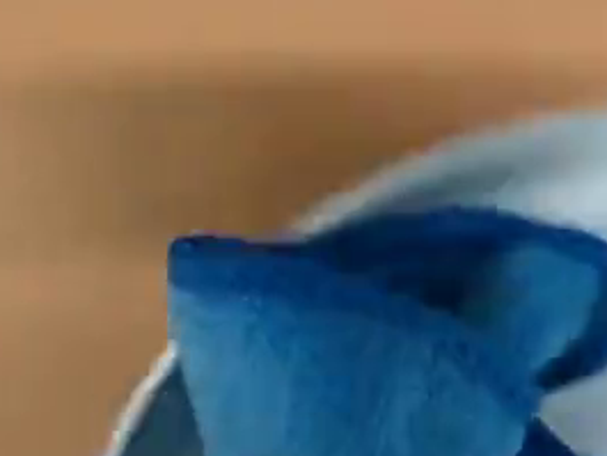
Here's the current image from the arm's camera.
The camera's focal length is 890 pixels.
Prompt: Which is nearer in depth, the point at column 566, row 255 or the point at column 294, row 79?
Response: point at column 566, row 255

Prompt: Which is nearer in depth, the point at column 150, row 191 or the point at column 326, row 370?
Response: point at column 326, row 370

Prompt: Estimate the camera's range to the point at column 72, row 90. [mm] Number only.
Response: 168

